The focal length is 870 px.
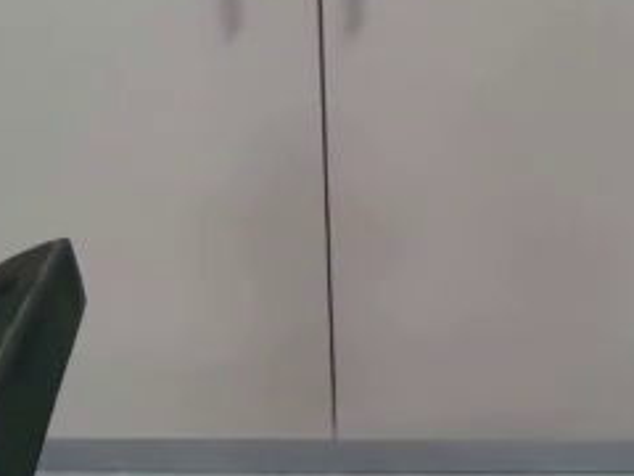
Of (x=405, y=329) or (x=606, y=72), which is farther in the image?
(x=405, y=329)

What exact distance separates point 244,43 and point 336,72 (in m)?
0.07

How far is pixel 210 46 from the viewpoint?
0.62 m

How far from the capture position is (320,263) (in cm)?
72.7

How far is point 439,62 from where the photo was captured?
619 mm

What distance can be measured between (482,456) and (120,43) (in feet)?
1.88

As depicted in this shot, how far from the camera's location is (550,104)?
0.64 meters

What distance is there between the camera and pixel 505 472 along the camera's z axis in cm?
92.7

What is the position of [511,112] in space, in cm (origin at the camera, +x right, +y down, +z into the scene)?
(14.4, -9.2, 63.9)

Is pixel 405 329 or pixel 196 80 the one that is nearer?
pixel 196 80

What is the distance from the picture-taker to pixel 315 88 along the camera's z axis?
635 mm

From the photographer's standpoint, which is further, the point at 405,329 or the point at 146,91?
the point at 405,329

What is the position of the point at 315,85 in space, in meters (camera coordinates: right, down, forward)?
(-0.001, -0.110, 0.634)

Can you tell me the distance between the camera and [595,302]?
74.3 centimetres

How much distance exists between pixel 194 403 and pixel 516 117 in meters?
0.41

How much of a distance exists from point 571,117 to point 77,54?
36.1cm

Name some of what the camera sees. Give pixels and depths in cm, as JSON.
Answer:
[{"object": "double cupboard doors", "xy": [318, 107], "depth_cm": 64.3}]

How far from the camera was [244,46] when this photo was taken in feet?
2.02
